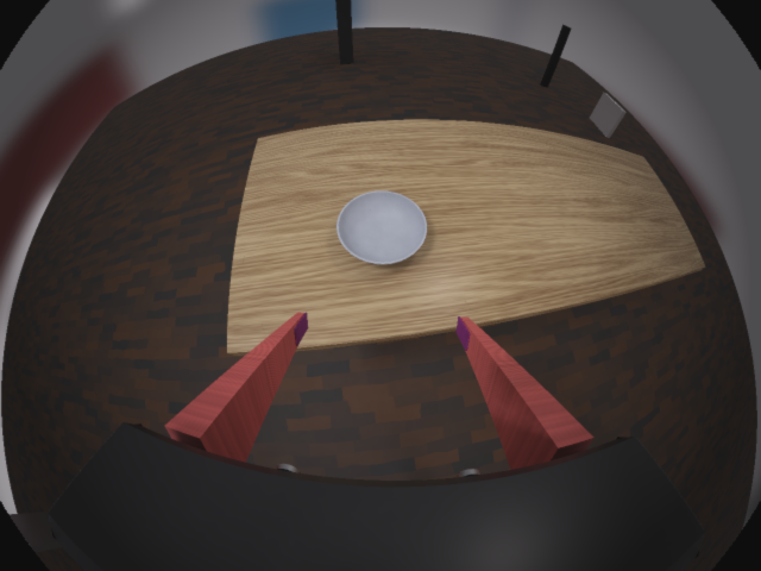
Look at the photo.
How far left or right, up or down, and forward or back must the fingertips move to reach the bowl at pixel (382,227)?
Left 4 millimeters, up 21 millimeters, forward 336 millimeters.
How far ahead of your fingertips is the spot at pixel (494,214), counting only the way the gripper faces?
374 millimeters.
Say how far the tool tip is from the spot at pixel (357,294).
273 millimeters.
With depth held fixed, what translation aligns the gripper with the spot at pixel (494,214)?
Right 213 millimeters, up 50 millimeters.
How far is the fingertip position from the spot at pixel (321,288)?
289 millimeters.
